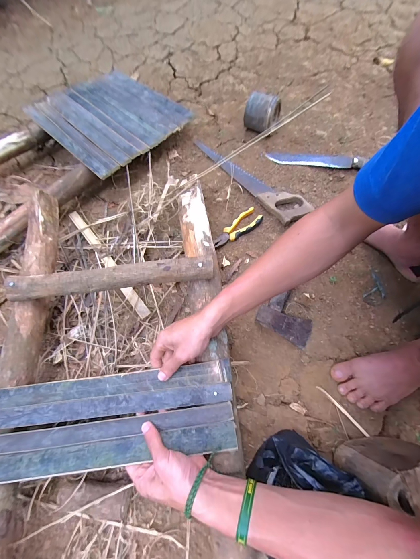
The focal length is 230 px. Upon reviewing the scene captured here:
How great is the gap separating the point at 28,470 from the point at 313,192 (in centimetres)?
83.7

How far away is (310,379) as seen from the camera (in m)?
0.484

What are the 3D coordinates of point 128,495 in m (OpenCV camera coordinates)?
(-0.139, 0.369, 0.399)

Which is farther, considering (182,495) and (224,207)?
(224,207)

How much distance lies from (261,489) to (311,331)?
0.313 m

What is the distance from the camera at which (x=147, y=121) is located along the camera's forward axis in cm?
69.1

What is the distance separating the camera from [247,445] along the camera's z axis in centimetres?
44.8

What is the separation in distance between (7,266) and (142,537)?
66.0 centimetres

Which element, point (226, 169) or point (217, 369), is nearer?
point (217, 369)

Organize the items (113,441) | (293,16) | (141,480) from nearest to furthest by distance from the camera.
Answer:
(141,480), (113,441), (293,16)

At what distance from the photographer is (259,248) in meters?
0.609

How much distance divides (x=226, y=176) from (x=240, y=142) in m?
0.157

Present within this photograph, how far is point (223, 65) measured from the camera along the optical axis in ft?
2.991

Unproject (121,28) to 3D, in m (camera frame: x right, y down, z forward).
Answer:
(-0.410, -1.164, 1.084)

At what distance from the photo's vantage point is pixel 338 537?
0.249m

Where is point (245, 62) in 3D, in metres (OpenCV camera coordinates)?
(0.141, -0.856, 0.920)

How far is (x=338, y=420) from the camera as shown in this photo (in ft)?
1.501

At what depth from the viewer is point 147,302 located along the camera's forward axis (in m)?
0.563

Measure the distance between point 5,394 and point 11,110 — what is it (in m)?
1.026

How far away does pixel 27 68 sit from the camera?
1.004 metres

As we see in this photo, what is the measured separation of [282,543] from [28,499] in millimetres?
456

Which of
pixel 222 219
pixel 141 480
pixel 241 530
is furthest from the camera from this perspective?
pixel 222 219

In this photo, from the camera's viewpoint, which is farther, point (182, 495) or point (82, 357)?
point (82, 357)
